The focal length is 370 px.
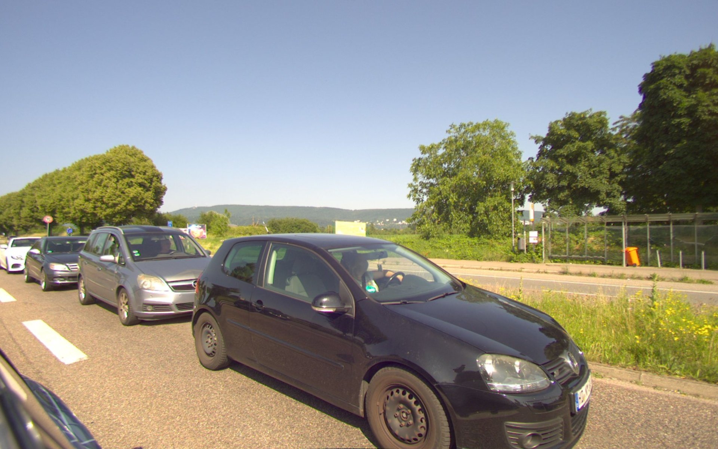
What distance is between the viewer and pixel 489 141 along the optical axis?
29423mm

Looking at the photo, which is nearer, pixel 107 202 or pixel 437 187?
pixel 437 187

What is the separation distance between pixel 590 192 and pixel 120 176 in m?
67.1

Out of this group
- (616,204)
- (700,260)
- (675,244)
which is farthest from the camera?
(616,204)

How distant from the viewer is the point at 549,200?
26.9 meters

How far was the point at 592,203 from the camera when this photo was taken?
24.8 meters

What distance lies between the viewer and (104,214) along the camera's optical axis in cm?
5820

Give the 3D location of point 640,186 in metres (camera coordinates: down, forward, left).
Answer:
(-2.60, 27.19, -20.89)

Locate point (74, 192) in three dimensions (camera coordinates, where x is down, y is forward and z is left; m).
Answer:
(-5.60, 70.93, 53.00)

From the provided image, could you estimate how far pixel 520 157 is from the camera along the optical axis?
104 ft

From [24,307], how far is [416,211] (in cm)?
2616

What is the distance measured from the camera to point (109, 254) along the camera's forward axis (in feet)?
21.4

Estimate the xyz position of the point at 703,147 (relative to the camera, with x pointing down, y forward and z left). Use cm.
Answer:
(-419, 2144, -2014)

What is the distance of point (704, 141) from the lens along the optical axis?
21684 mm

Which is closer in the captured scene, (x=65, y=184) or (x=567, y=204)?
(x=567, y=204)

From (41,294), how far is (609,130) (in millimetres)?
30696

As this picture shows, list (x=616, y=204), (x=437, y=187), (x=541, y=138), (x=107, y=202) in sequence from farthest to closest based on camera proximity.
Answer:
(x=107, y=202) → (x=437, y=187) → (x=541, y=138) → (x=616, y=204)

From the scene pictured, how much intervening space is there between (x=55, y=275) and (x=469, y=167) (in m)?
23.9

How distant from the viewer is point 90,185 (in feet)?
197

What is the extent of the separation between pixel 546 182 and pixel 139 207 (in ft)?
203

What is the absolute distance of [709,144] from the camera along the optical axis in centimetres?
2135

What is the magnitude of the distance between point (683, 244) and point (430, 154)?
17.0 m

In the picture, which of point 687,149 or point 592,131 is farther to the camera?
point 592,131
